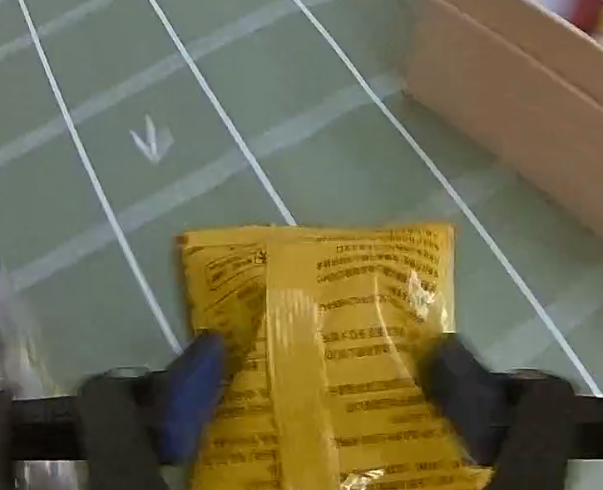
Prompt: Give the 3D distance separating the surface at (56,135) and the surface at (158,255). Reply in plain English.
Response: Taking depth into account, the surface at (56,135) and the surface at (158,255) are 0.06 meters apart.

Prompt: What distance is there between the surface at (37,272) and the surface at (132,182)? Reply in plain English.
Response: The real-world distance between the surface at (37,272) and the surface at (132,182) is approximately 0.04 meters.

Prompt: How far away does the surface at (158,255) sit from the point where this was shot? Reply in plain English.
Response: The surface at (158,255) is at a depth of 0.19 meters.

Prompt: If I'm looking through this camera, how far away is the surface at (235,448)? Reply in plain English.
Response: The surface at (235,448) sits 0.15 meters from the camera.

Prompt: Is the surface at (194,146) more distant from the camera than 0.5 meters?
Response: no

